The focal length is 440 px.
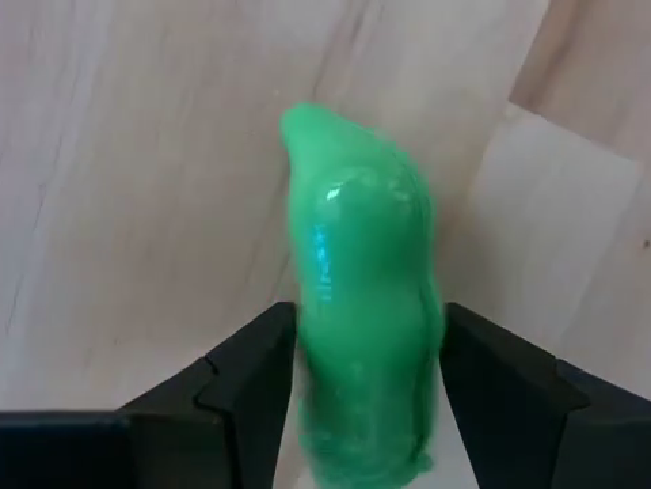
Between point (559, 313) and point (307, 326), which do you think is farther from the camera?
point (559, 313)

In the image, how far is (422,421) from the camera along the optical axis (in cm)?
9.3

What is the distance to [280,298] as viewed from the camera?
0.351 feet

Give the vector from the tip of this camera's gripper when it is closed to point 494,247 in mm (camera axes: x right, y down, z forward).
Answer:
(31, -19, 2)

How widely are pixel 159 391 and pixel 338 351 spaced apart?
35mm

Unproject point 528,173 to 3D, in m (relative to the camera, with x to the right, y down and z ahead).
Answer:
(0.051, -0.018, 0.108)

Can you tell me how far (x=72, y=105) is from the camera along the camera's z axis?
9.3 cm

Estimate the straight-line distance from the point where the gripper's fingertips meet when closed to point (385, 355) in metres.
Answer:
0.024

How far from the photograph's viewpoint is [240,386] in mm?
64

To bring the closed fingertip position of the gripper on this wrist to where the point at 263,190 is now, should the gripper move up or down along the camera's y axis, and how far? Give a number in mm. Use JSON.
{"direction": "up", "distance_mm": 32}

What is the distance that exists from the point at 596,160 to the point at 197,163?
9.8 cm

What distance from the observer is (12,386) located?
0.339 feet

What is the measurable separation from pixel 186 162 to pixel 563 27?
93mm

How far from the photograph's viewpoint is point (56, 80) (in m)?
0.091

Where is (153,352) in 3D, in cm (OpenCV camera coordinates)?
(-4.1, 2.6, 10.6)

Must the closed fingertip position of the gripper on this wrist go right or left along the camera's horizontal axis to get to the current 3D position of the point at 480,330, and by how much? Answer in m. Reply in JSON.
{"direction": "right", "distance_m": 0.019}

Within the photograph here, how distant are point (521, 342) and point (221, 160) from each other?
73 millimetres

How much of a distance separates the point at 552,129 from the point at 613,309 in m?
0.054

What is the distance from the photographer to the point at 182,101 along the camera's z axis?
0.313 ft

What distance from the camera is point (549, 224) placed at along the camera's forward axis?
0.112 m

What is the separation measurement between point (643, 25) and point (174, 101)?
11.2cm

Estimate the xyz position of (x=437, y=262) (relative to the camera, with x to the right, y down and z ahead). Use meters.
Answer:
(0.028, 0.005, 0.110)

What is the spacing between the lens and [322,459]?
0.093 meters

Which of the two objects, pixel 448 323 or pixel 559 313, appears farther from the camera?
pixel 559 313

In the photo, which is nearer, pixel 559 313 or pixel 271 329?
pixel 271 329
